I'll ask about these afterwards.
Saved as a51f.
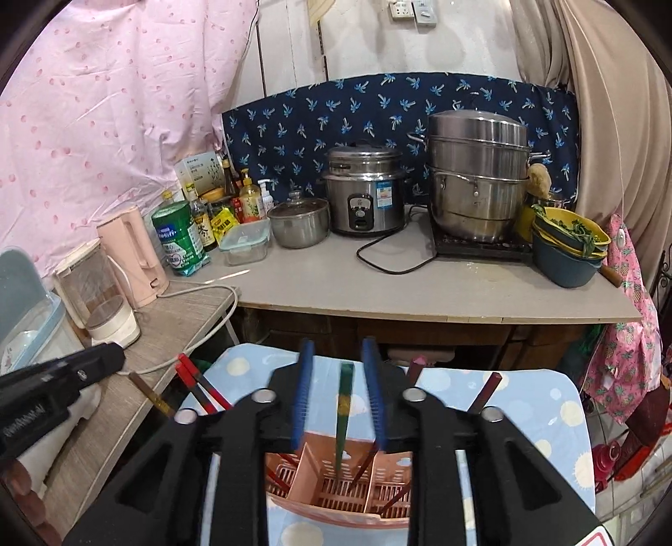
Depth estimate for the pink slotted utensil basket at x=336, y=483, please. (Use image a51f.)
24.8 centimetres
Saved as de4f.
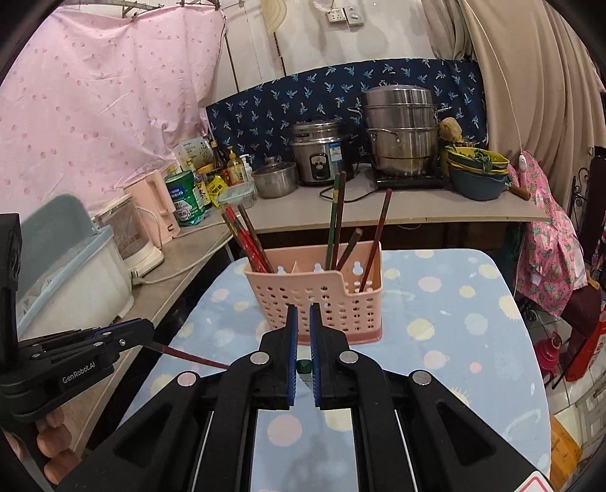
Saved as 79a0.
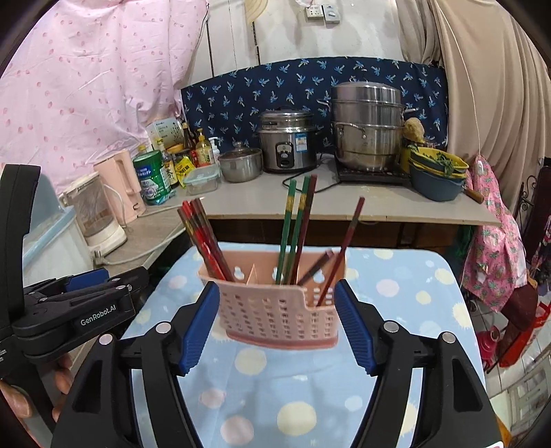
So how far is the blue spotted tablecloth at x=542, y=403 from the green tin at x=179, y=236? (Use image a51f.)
90.7 centimetres
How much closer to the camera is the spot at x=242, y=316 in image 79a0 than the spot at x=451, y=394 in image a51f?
6.7 centimetres
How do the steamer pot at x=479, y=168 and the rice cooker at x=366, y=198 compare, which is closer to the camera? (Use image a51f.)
the steamer pot
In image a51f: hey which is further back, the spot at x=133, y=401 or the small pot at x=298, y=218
the small pot at x=298, y=218
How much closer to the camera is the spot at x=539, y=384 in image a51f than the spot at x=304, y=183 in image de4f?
62.9 centimetres
